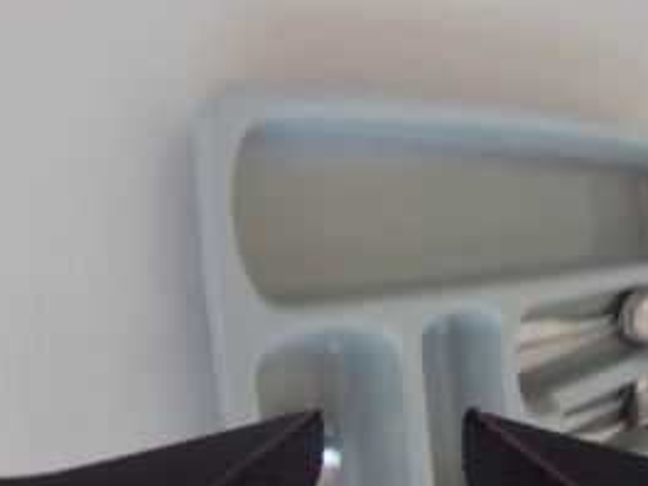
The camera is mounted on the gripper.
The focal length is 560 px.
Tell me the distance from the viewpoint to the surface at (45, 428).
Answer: About 18.0 cm
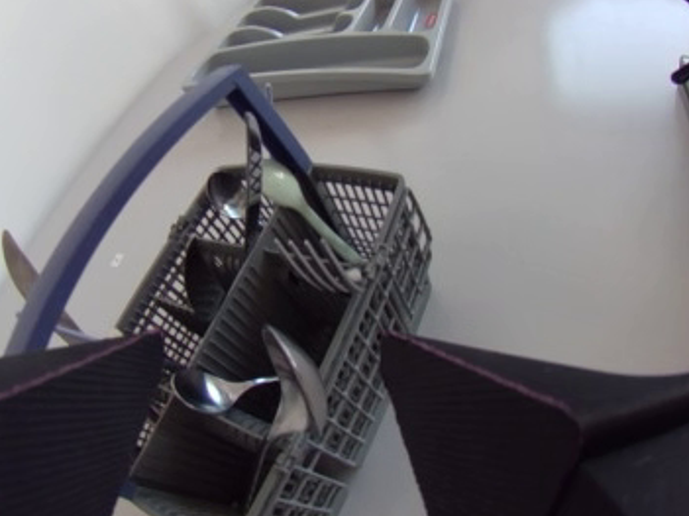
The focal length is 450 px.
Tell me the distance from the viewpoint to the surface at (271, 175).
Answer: About 26.3 cm
